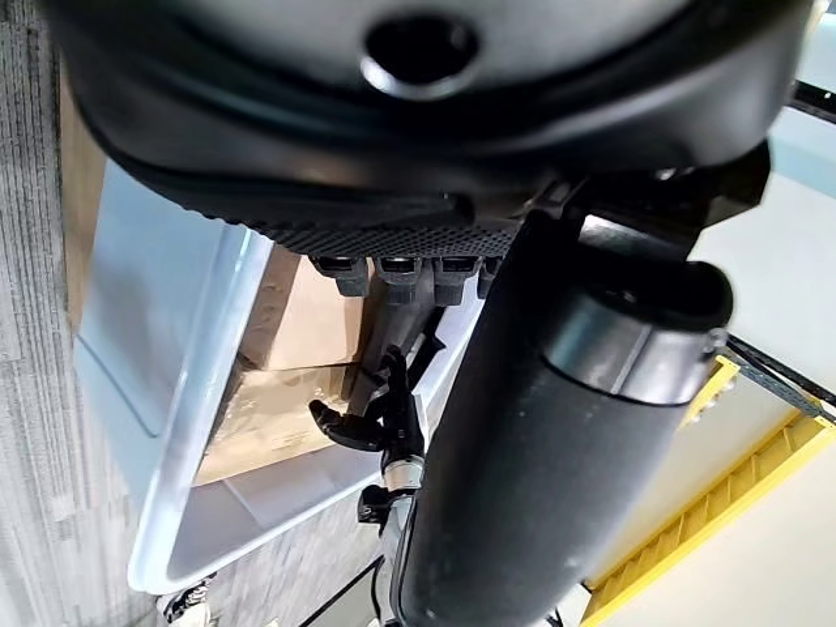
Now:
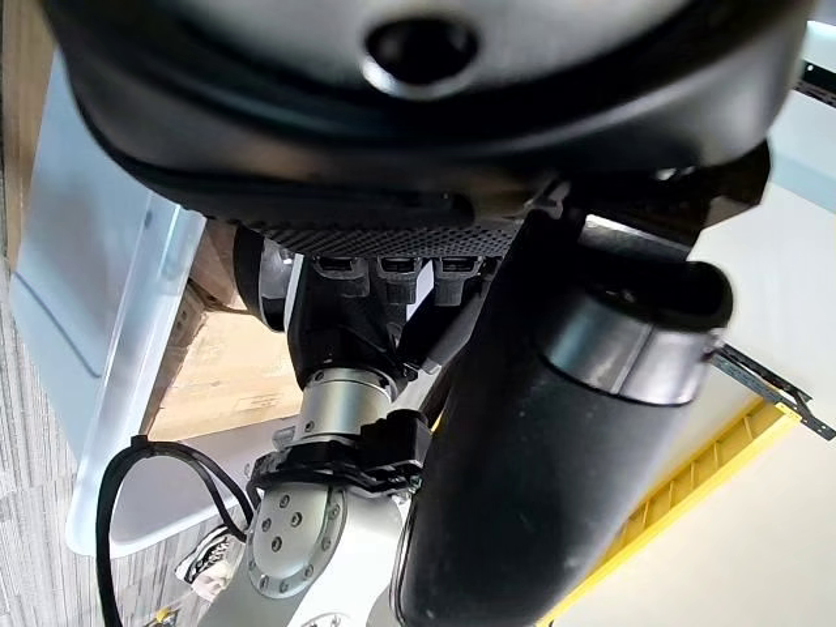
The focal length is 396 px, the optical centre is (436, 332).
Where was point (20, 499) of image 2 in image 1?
[79, 520]
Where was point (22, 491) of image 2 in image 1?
[81, 513]
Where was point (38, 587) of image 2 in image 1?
[95, 598]
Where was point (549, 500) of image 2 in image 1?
on the gripper
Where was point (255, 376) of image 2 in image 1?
[287, 419]
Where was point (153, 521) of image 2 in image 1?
[201, 561]
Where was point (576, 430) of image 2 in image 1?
on the gripper
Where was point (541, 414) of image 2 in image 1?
on the gripper
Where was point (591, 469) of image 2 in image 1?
on the gripper
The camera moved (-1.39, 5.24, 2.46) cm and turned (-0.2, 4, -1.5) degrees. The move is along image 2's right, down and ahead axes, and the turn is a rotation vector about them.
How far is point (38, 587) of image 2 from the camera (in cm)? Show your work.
In image 1: (95, 598)
Lens distortion: too large to triangulate
Estimated depth ≈ 98.7 cm
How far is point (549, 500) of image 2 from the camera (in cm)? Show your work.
In image 1: it moves with the camera, so can't triangulate
Estimated depth ≈ 6.9 cm
